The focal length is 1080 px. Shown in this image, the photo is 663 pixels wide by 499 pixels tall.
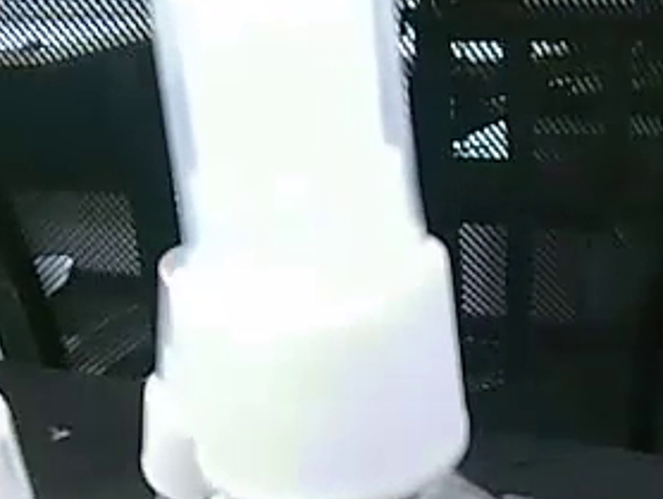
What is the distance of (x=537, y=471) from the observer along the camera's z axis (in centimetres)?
36.4

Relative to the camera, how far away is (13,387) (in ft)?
1.48

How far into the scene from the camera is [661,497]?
34.2 cm

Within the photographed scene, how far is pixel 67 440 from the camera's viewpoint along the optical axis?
40.5 cm

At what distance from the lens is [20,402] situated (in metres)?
0.44
